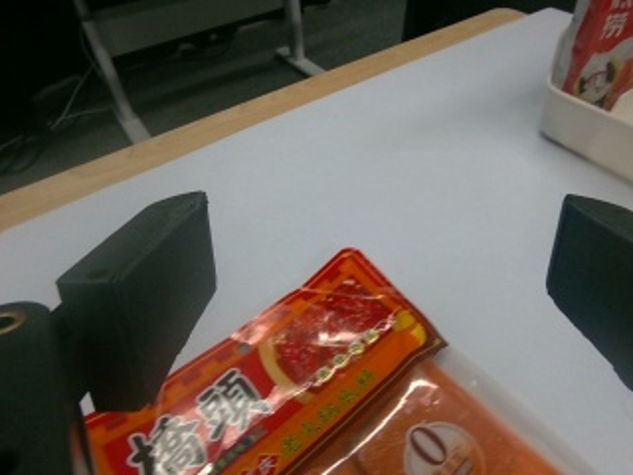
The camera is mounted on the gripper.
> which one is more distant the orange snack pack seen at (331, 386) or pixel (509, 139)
pixel (509, 139)
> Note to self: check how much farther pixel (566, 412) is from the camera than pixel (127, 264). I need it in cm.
approximately 14.4 cm
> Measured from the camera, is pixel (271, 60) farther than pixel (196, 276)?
yes
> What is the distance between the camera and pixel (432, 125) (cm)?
approximately 40.7 cm
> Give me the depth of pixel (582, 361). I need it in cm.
approximately 23.4 cm
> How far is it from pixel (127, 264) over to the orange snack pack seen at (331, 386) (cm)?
approximately 17.6 cm
